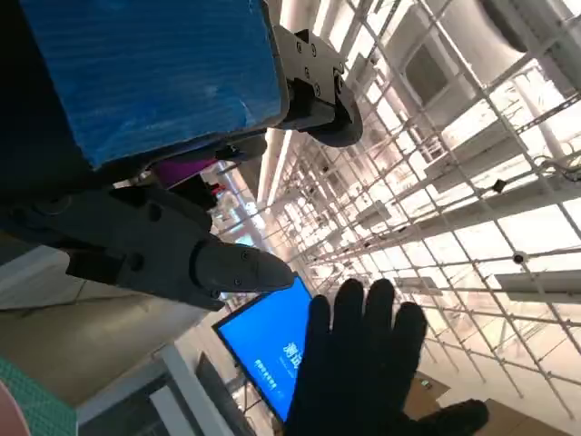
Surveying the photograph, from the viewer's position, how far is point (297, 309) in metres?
1.188

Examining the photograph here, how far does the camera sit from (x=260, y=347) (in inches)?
45.43

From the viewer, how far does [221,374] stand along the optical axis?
125.1cm

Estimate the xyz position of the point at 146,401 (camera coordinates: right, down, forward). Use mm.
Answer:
(-412, 522, 1020)

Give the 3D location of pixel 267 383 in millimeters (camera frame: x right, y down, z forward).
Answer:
(-72, 538, 1167)

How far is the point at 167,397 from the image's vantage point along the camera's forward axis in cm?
99.5

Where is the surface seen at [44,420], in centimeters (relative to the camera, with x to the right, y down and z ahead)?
(-32.2, 26.3, 46.5)

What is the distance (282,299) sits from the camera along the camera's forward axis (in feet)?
3.836

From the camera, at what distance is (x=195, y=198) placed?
1695 mm

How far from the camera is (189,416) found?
1.000 metres

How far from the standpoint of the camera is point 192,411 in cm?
99.6

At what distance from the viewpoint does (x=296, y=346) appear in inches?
46.97
